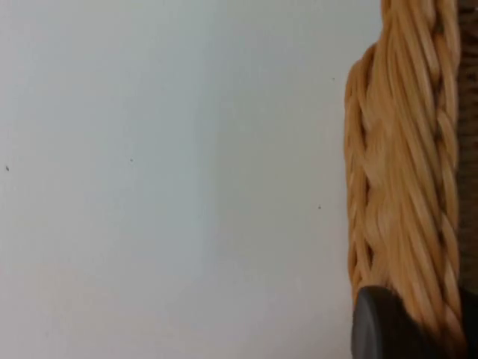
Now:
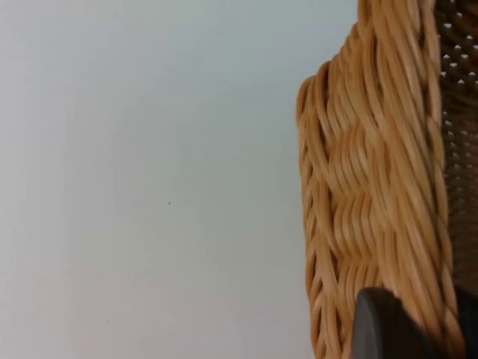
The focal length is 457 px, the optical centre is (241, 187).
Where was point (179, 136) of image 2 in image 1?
[32, 36]
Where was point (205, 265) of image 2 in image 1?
[87, 281]
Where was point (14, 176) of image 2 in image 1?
out of view
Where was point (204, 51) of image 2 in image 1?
out of view
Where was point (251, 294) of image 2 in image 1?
[175, 329]
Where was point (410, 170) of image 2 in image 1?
moved
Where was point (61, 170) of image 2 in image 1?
out of view
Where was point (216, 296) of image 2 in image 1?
[109, 338]
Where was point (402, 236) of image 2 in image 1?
moved
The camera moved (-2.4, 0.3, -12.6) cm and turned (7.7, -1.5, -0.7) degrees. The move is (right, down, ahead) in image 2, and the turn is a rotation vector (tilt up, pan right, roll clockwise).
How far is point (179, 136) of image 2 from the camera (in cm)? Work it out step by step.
Same point in image 1: (32, 36)
Lens distortion: small
Corrected for the turn = (32, 36) rotated by (-7.7, 1.5, 0.7) degrees = (55, 101)
Shift in x = 55 - 179 = -124 px
Pixels from centre = 55 - 241 = -186 px
Depth = (focal length * move right - pixels from centre * move ahead) / shift = (457 * (-2.4) - (-186) * (-12.6)) / (-124) = (-1096.8 - 2343.6) / (-124) = -3440.4 / (-124) = 27.7 cm
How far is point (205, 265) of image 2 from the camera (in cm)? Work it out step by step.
Same point in image 1: (87, 281)
Lens distortion: small
Corrected for the turn = (87, 281) rotated by (-7.7, 1.5, 0.7) degrees = (93, 344)
Shift in x = 93 - 205 = -112 px
Pixels from centre = 93 - 241 = -148 px
Depth = (focal length * move right - pixels from centre * move ahead) / shift = (457 * (-2.4) - (-148) * (-12.6)) / (-112) = (-1096.8 - 1864.8) / (-112) = -2961.6 / (-112) = 26.4 cm
